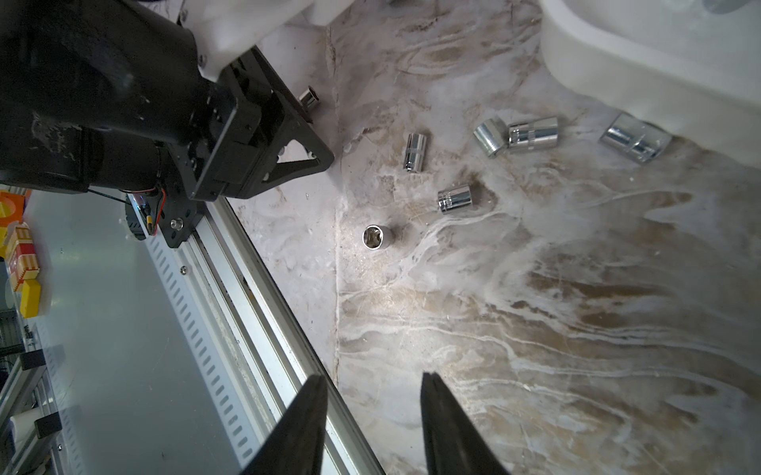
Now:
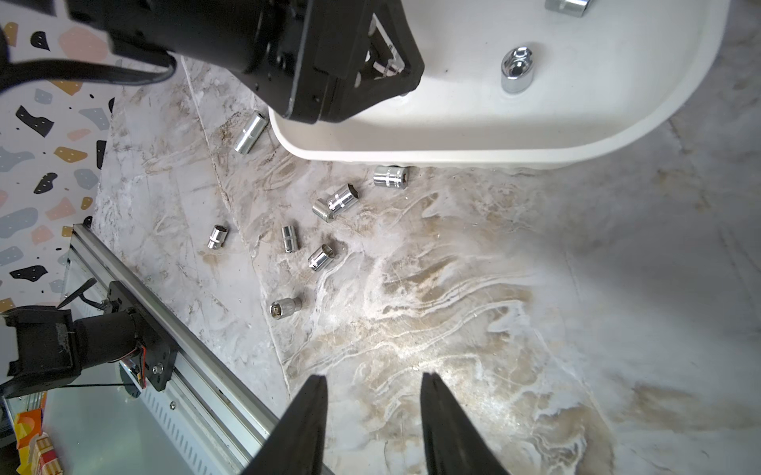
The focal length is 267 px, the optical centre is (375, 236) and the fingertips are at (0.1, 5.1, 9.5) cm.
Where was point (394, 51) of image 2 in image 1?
out of view
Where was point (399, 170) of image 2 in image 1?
[662, 136]
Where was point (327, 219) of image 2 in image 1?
[492, 153]
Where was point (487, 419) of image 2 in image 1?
out of view
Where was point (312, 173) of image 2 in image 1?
[485, 76]
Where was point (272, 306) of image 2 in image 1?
[369, 229]
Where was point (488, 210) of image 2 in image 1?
out of view
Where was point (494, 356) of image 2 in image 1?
[656, 431]
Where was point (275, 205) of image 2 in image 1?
[405, 97]
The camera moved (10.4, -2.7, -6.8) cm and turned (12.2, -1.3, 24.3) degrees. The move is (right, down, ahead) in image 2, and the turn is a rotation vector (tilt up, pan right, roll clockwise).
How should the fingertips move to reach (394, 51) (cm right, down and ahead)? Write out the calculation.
Match in image 1: out of view, so can't triangulate
Depth ~ 17.9 cm
Right of the camera ~ 1.3 cm
Down from the camera ~ -11.6 cm
Offset = (right, down, depth) - fingertips = (1.3, -11.6, 17.9) - (0.1, 5.1, 9.5) = (1.2, -16.7, 8.4) cm
Would the fingertips close on that exact spot? no
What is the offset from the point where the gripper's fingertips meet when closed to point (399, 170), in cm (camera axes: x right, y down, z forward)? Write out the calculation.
Match in image 1: (662, 136)
Lens distortion: small
Corrected for the turn = (662, 136) rotated by (-12.2, 1.3, -24.3) degrees = (596, 94)
Shift in x = 596 - 399 = 197 px
Pixels from centre = 596 - 375 = 221 px
Depth = (focal length * move right - pixels from centre * move ahead) / shift = (267 * 10.4 - 221 * (-6.8)) / 197 = (2776.8 - (-1502.8)) / 197 = 4279.6 / 197 = 21.7 cm
Right of the camera ~ 2.0 cm
Down from the camera ~ -5.0 cm
Offset = (right, down, depth) - fingertips = (2.0, -5.0, 21.7) - (0.1, 5.1, 9.5) = (1.9, -10.1, 12.2) cm
Would the fingertips close on that exact spot? no
